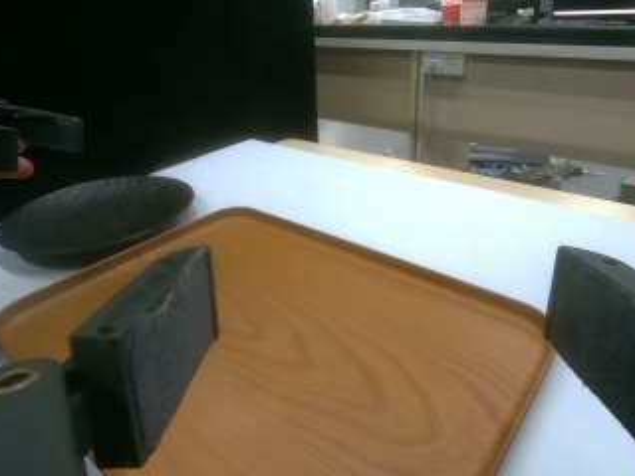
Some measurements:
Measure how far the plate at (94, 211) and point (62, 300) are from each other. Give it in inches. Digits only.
7.8
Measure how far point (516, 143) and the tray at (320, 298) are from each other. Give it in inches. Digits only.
50.5
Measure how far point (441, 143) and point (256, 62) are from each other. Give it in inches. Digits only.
30.4
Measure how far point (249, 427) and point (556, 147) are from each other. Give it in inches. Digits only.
55.7
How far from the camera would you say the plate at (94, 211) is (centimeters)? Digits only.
54.9
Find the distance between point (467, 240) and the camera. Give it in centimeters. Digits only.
43.0
